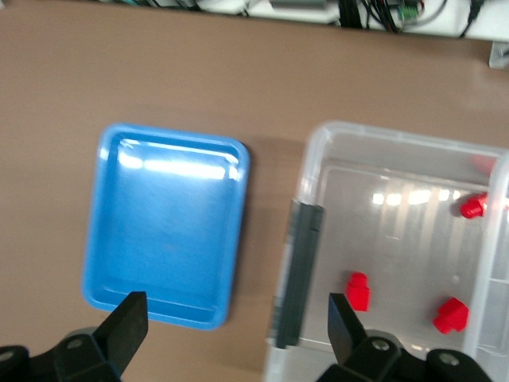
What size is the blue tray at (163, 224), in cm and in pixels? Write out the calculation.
True span ≈ 33.0 cm
Edges: (151, 318), (177, 130)
Apparent span = √((177 − 151)² + (318 − 130)²) = 190 px
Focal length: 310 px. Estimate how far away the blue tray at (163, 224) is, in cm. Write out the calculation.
Depth = focal length × true span / apparent span = 310 × 33.0 / 190 = 53.8 cm
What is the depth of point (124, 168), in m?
0.560
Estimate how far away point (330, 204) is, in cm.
53.0
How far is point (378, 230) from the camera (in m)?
0.524
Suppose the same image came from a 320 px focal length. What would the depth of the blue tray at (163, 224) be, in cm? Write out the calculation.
Depth = focal length × true span / apparent span = 320 × 33.0 / 190 = 55.6 cm
